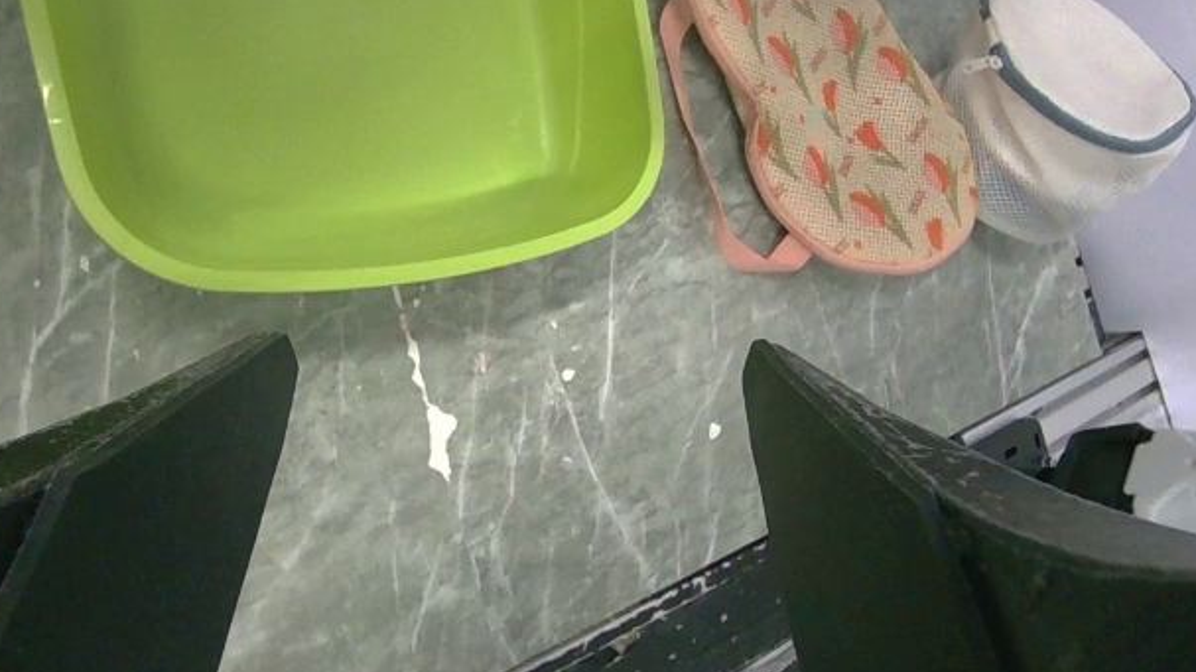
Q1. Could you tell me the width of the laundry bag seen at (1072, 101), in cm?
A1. 15.5 cm

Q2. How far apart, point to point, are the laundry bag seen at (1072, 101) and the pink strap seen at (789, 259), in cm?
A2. 21.3 cm

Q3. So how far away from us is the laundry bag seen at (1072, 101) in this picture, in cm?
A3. 55.3 cm

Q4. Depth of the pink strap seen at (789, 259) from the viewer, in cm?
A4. 55.8 cm

